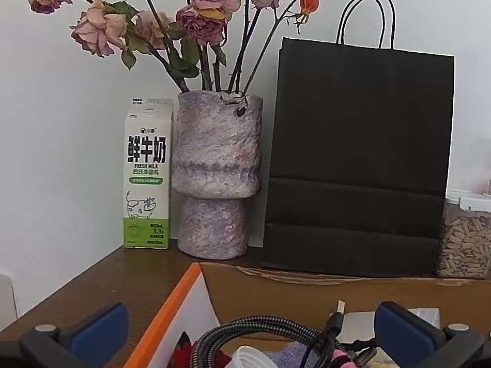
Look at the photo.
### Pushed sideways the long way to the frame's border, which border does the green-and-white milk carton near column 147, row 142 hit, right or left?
right

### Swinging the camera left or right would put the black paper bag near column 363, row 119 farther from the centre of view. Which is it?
left

